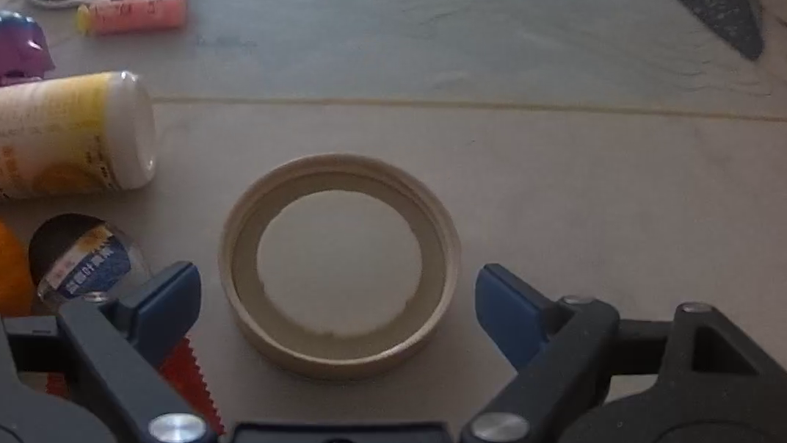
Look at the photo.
If the bottle located at 77,134 is to end up where the round beige lid is now, must it go right or left in the camera view?
A. right
B. left
A

From the camera's view, to catch the round beige lid before it topples sideways into the bottle located at 77,134, put the support on its left or right side?
A. left
B. right
A

